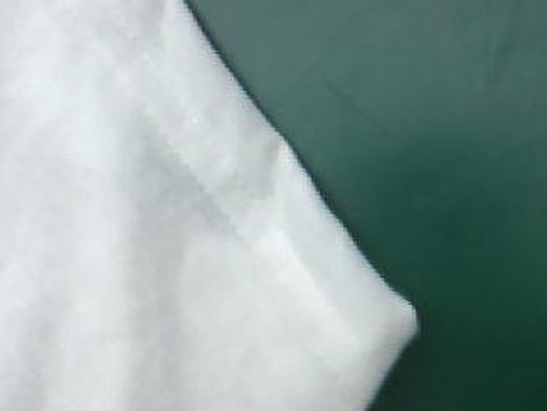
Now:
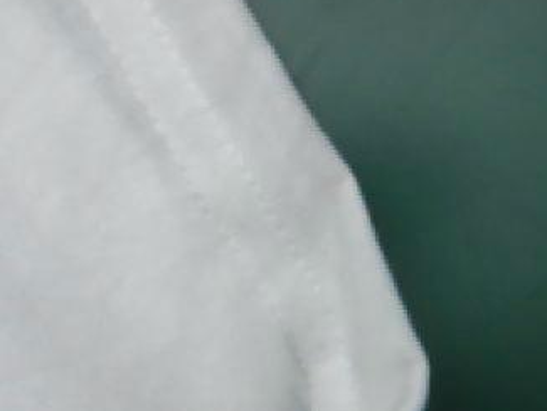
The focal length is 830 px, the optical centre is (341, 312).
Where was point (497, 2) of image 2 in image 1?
out of view
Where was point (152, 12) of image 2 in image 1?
out of view
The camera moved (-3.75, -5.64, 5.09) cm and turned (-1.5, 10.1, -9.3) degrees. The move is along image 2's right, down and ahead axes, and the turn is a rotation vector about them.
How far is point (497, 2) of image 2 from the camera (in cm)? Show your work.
Same point in image 1: out of view, so can't triangulate
Depth by eye ~ 10.2 cm
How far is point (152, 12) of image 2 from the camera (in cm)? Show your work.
Same point in image 1: out of view, so can't triangulate
Depth by eye ~ 10.5 cm
